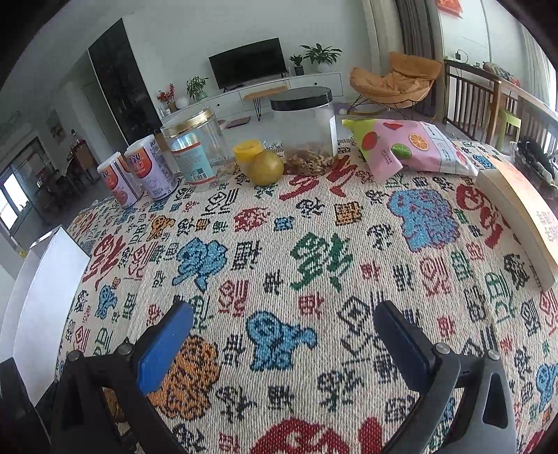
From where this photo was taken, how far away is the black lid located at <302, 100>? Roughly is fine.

~223 millimetres

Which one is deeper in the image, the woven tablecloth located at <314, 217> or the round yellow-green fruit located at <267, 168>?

the round yellow-green fruit

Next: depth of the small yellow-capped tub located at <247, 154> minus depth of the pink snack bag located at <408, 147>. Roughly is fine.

~72 millimetres

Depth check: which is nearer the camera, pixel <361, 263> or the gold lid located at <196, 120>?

pixel <361, 263>

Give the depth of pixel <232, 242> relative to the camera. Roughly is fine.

~250 millimetres

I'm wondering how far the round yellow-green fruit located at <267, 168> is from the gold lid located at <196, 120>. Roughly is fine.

~130 millimetres

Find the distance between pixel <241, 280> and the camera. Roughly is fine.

~212 millimetres

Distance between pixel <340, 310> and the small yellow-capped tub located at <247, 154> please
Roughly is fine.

~254 millimetres

